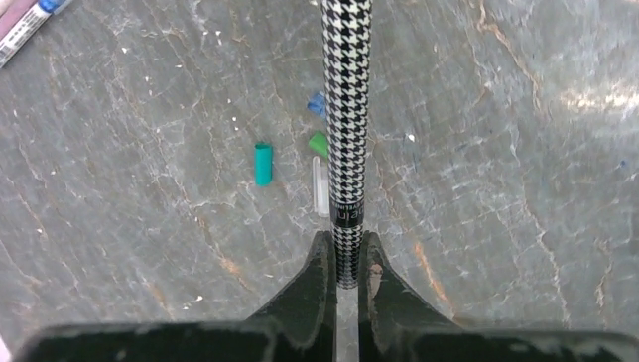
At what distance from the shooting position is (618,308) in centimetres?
27.3

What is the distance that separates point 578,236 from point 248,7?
0.27 metres

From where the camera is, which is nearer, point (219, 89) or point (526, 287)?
point (526, 287)

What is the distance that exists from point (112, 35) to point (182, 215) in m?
0.15

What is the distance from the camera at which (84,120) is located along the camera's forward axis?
0.38m

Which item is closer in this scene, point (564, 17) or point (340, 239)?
point (340, 239)

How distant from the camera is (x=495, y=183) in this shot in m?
0.27

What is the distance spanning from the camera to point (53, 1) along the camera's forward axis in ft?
1.09

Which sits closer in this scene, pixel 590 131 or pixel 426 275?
pixel 590 131

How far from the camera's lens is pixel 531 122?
252 mm

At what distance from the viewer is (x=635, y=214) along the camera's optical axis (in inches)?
9.78

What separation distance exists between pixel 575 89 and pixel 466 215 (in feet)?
0.34

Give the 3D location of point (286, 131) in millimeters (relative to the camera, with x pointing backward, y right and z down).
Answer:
(-314, -23, -36)

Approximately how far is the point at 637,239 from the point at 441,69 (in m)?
0.17

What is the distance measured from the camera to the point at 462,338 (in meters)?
0.03

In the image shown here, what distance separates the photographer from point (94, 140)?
1.259 feet

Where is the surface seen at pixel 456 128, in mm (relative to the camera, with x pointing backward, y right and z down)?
(-269, 88, -34)

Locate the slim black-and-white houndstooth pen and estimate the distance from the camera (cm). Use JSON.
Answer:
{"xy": [345, 95], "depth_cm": 8.8}
